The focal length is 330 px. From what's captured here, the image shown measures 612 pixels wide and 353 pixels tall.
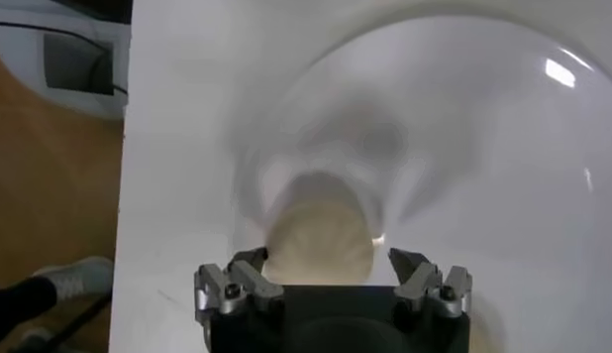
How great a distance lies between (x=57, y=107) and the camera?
40.81 inches

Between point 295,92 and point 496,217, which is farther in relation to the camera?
point 496,217

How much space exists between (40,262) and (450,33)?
137.1 centimetres

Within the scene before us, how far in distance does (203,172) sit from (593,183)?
30.0cm

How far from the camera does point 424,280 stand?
0.163 m

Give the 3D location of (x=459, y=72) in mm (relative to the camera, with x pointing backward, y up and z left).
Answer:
(-232, 75, -112)

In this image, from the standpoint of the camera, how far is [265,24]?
25.2cm

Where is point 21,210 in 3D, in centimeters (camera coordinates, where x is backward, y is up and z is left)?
(-107.9, -11.2, 93.4)

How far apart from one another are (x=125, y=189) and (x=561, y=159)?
34.1 centimetres

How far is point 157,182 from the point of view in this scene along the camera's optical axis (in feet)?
0.865

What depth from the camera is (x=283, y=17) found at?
25.0cm

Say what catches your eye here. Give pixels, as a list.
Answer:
- bun (321, 242)

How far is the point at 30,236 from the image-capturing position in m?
1.086

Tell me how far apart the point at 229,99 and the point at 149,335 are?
0.206 meters

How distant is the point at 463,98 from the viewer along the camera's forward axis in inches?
9.33

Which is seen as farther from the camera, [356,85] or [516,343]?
[516,343]

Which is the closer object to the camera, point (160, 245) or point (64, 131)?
point (160, 245)

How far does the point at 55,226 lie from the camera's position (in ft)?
3.534
